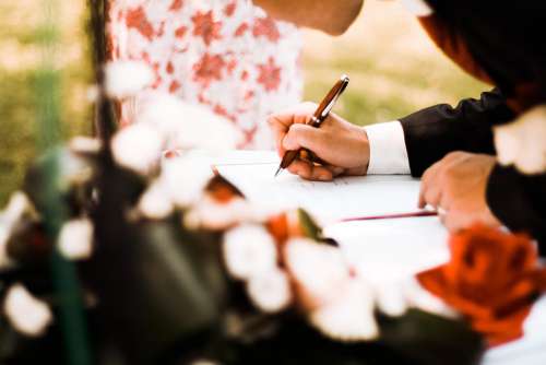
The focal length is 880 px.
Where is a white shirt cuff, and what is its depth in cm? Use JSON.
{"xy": [388, 149], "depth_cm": 104.5}
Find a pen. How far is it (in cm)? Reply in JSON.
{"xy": [318, 117], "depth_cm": 104.4}
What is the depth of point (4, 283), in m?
0.66
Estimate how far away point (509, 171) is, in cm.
81.4
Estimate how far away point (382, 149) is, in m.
1.04
